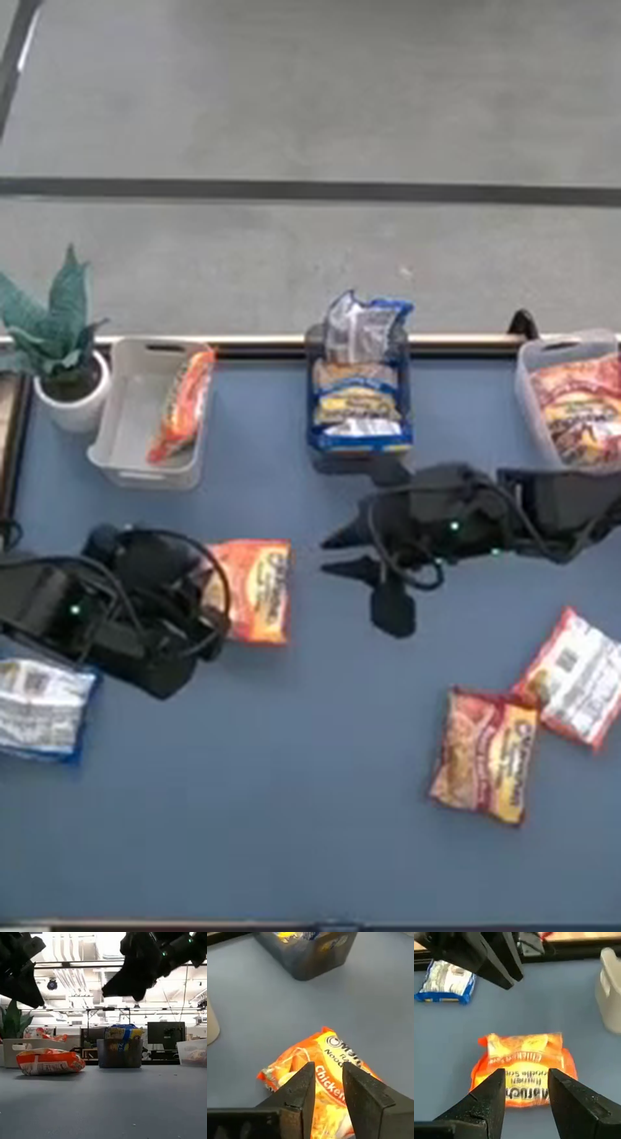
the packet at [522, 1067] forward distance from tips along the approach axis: 133 millimeters.
